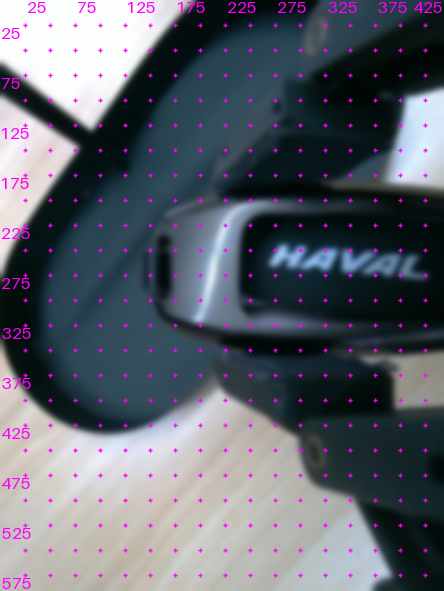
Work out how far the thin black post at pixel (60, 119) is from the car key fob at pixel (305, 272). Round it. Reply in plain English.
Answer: I'd say 18 cm.
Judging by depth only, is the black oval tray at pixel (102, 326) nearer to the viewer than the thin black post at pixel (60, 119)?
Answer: Nope
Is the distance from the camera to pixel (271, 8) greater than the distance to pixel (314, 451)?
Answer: Yep
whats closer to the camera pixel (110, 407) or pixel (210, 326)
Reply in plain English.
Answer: Pixel (210, 326), it seems.
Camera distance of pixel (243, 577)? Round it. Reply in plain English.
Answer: I'd say 24 cm.
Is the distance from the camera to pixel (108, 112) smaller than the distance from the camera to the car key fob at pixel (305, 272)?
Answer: Nope
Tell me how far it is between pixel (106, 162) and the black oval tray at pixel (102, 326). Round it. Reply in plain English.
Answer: ~11 cm
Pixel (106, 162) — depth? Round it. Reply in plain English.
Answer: Roughly 26 cm.
